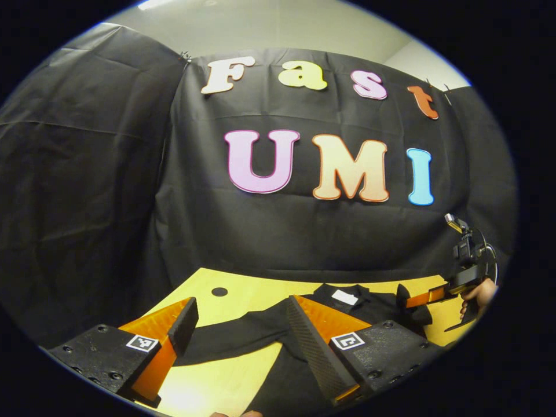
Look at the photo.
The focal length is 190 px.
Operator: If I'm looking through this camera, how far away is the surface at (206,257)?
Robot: Approx. 0.797 m
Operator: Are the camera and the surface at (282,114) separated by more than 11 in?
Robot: Yes
